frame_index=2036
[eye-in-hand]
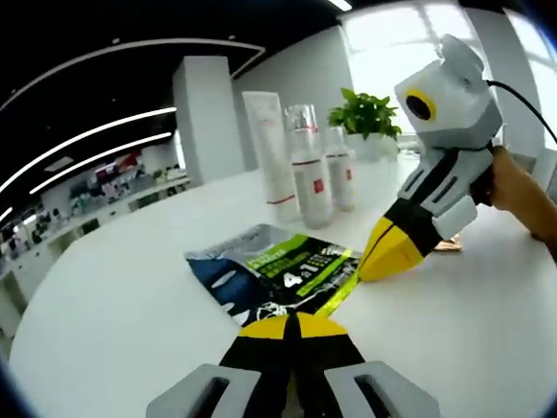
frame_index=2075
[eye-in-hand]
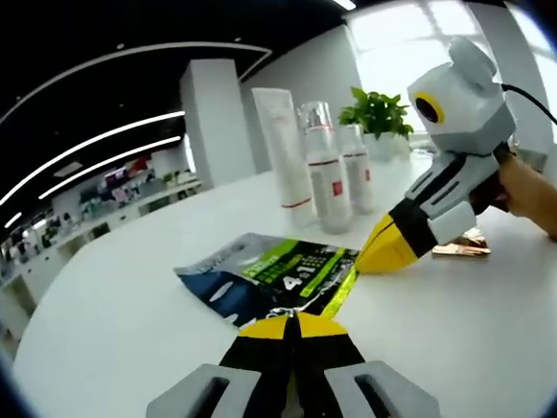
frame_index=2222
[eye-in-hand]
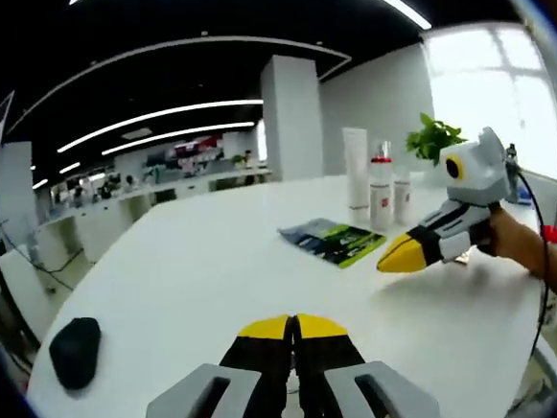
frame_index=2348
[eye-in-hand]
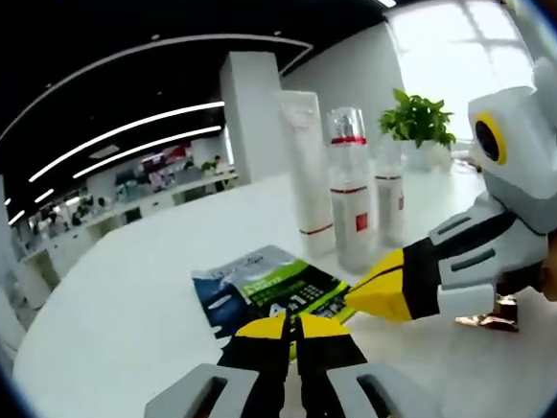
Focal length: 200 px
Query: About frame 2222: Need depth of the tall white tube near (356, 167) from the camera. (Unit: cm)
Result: Its depth is about 35.5 centimeters.
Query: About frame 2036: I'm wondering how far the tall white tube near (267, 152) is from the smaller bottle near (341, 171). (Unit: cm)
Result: Roughly 10.6 centimeters in a straight line.
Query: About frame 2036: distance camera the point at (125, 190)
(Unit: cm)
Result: I'd estimate 377.1 centimeters.
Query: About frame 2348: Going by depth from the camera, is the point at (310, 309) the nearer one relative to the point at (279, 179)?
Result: yes
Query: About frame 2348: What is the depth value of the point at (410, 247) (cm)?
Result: 11.1 centimeters, roughly.
